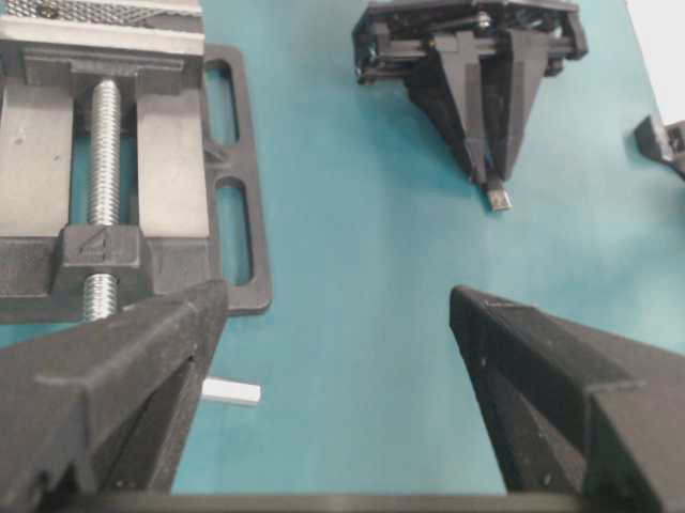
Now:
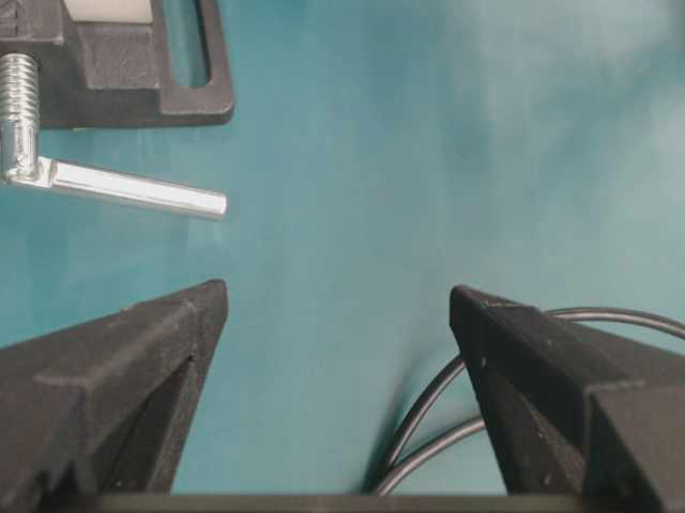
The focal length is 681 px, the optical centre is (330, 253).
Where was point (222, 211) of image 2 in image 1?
[256, 398]
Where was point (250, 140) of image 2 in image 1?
[284, 329]
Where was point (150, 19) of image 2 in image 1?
[207, 234]
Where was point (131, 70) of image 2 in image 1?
[189, 277]
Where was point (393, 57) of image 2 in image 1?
[408, 252]
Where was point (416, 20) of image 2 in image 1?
[430, 218]
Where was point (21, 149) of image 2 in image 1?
hidden
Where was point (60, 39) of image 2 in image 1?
[136, 263]
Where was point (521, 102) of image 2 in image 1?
[521, 291]
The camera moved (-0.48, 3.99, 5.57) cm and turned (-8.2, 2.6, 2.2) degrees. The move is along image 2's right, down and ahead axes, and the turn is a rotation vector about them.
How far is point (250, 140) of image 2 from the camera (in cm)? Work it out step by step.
In image 1: (284, 329)
Lens distortion: small
With the camera's turn undone = (284, 329) rotated by (8.2, -2.6, -2.2) degrees = (254, 234)
Parallax in y = 234 - 140 = 94 px
Pixels from centre = 234 - 253 = -19 px
Depth = (focal length * move down - pixels from centre * move ahead) / parallax = (681 * 3.99 - (-19) * 5.57) / 94 = (2717.19 - (-105.83)) / 94 = 2823.02 / 94 = 30.0 cm
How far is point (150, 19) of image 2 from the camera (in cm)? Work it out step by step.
In image 1: (207, 234)
Lens distortion: small
With the camera's turn undone = (207, 234) rotated by (8.2, -2.6, -2.2) degrees = (170, 140)
Parallax in y = 140 - 19 = 121 px
Pixels from centre = 140 - 253 = -113 px
Depth = (focal length * move down - pixels from centre * move ahead) / parallax = (681 * 3.99 - (-113) * 5.57) / 121 = (2717.19 - (-629.41)) / 121 = 3346.6 / 121 = 27.7 cm
